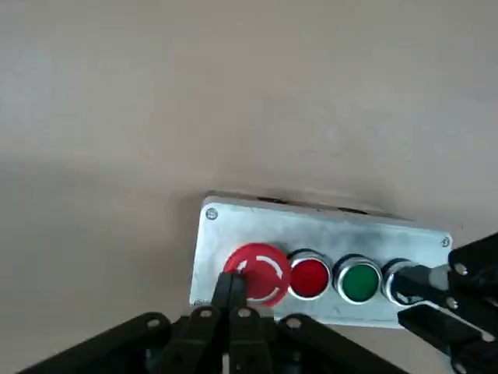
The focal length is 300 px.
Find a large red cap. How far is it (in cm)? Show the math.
Location: (265, 266)
Opposite edges: (241, 246), (282, 297)
Size in pixels = √((282 − 241)² + (297 − 246)²) = 65 px
True size ≈ 3.7 cm
Depth = focal length × true size ÷ size in pixels = 300 × 3.7 ÷ 65 = 17.1 cm
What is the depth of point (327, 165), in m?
0.250
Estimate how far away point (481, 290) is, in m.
0.121
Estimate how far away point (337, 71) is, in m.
0.242
